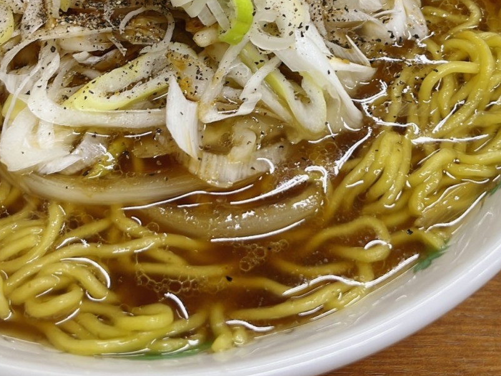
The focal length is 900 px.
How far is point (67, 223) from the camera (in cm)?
26.5
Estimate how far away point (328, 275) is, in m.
0.258
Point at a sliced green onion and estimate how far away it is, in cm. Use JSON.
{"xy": [122, 85], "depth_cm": 27.1}
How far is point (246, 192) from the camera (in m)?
0.271
